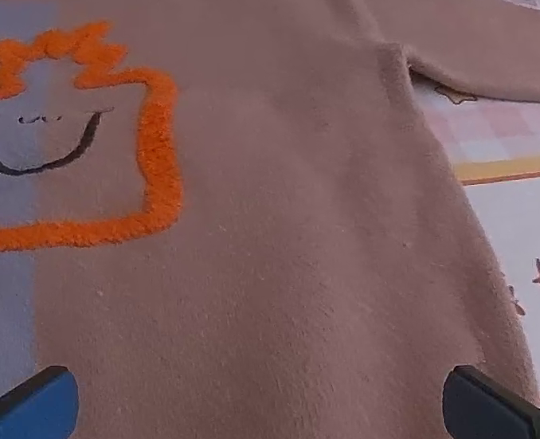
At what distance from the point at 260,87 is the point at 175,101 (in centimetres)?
4.7

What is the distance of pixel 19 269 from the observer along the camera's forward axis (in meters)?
0.225

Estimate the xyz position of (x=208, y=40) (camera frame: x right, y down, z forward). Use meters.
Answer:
(-0.036, -0.107, 0.343)

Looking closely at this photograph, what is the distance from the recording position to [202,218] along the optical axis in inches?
9.82

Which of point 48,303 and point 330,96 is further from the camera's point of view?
point 330,96

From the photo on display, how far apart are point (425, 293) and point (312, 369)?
0.059 meters

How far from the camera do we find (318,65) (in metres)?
0.329

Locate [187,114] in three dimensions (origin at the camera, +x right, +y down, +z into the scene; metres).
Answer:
(-0.041, -0.053, 0.293)

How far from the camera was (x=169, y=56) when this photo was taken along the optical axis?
32.9 cm

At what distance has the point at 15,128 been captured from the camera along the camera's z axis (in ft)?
0.907

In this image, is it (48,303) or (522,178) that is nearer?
(48,303)

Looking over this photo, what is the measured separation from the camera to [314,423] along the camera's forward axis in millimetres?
192

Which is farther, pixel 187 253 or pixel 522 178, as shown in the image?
pixel 522 178

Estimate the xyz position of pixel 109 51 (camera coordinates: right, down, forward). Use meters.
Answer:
(-0.094, -0.099, 0.332)

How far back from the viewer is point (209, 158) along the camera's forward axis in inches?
10.76

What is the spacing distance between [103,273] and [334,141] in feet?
0.417

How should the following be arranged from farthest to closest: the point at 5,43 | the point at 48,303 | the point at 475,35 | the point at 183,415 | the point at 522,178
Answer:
1. the point at 475,35
2. the point at 5,43
3. the point at 522,178
4. the point at 48,303
5. the point at 183,415

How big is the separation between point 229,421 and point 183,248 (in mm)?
76

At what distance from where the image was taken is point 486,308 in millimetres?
226

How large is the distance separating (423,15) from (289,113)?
0.155m

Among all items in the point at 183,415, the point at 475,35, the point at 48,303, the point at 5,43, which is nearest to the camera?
the point at 183,415

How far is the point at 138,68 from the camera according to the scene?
1.050 ft

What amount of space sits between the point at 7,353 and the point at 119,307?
0.047m
